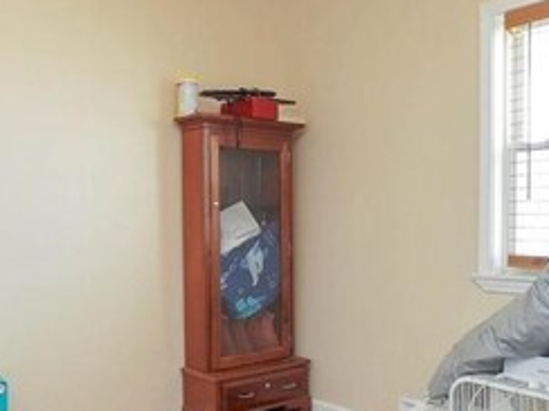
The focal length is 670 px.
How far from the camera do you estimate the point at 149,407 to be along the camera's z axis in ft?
10.9

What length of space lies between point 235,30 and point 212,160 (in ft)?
2.82

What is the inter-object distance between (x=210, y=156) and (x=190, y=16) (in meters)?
0.79

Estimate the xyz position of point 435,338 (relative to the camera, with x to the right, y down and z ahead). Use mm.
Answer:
(741, 619, 3046)

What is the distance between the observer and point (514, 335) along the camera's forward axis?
7.50ft

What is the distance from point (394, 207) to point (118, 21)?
160cm

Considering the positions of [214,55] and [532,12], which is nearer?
[532,12]

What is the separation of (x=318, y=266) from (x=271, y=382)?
70 cm

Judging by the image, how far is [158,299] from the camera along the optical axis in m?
3.41

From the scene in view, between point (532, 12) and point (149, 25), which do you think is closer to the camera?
point (532, 12)

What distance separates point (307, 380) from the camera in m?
3.62

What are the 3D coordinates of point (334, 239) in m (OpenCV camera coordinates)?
(0.32, 0.19, 3.62)

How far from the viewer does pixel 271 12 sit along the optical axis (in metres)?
4.01

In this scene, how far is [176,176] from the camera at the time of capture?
352 cm

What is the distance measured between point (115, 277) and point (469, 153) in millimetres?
1744

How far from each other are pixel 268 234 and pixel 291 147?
0.51m

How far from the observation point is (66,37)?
3195 mm

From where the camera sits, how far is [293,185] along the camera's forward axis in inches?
149

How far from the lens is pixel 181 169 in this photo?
11.6ft

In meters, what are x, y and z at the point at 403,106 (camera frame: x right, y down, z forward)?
(0.62, -0.45, 3.30)
